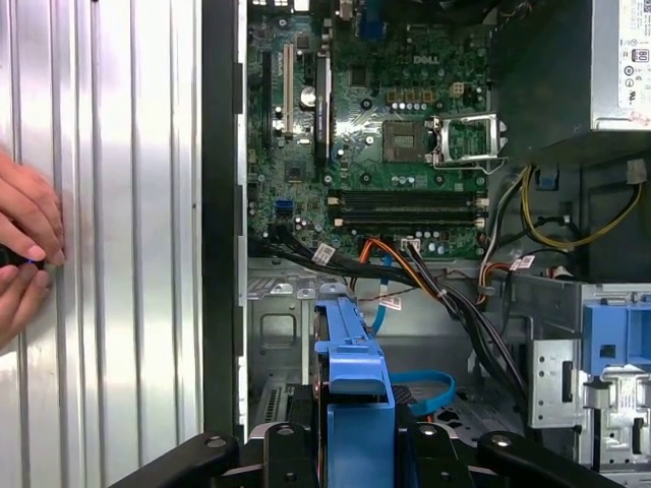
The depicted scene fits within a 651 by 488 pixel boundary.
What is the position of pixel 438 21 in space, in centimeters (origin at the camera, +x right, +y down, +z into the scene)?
(10.4, -20.4, 35.9)

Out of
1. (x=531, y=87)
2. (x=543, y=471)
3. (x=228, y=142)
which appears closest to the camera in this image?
(x=543, y=471)

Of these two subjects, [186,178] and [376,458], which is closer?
[376,458]

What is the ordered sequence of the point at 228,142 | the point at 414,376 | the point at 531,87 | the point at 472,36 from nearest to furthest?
the point at 228,142 → the point at 414,376 → the point at 531,87 → the point at 472,36

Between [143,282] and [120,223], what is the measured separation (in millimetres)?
66

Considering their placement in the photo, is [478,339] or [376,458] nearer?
[376,458]

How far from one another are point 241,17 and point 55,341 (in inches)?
14.65

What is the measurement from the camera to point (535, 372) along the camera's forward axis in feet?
0.891

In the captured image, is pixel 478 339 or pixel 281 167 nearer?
pixel 478 339

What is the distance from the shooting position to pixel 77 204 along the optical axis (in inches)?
16.39

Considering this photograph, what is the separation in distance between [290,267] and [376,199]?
0.112 m

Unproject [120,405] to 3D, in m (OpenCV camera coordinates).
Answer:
(-0.213, 0.165, 0.421)

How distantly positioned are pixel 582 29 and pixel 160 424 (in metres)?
0.513

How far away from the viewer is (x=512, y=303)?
0.369 m

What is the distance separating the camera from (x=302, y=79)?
0.399 metres

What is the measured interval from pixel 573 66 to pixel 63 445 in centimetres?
58.4

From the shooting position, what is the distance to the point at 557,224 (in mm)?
428

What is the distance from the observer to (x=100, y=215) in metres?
0.417

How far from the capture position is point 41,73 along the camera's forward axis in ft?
1.348

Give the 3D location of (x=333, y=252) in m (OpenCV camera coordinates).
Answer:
(0.008, 0.003, 0.335)

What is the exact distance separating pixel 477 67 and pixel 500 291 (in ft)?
0.752

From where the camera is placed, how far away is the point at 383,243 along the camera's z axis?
39.8 centimetres

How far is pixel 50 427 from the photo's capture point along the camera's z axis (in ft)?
1.372
